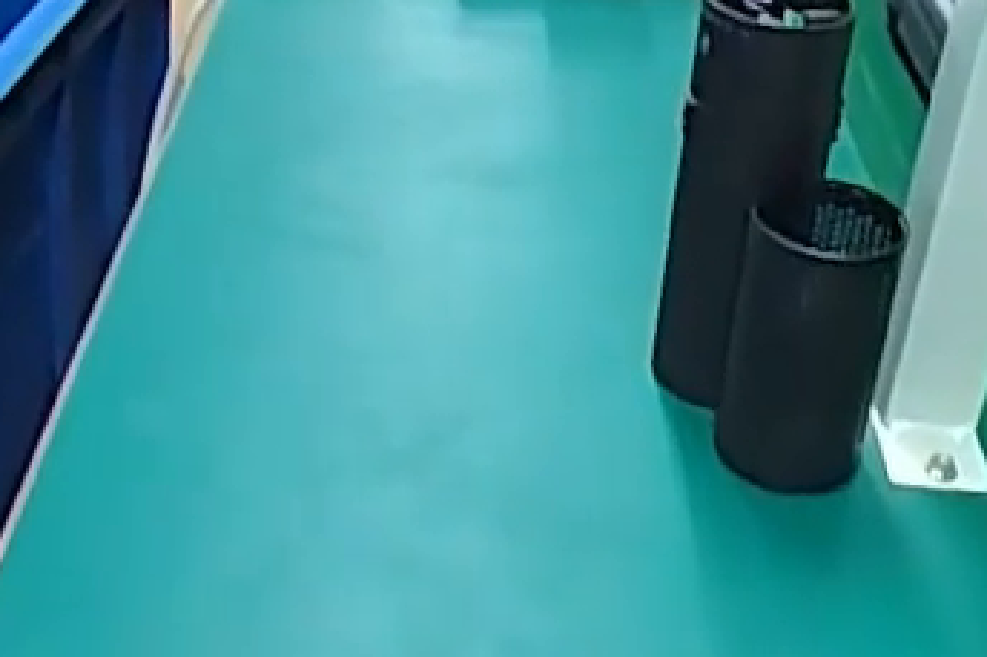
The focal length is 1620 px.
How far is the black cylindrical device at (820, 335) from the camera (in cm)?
58.6
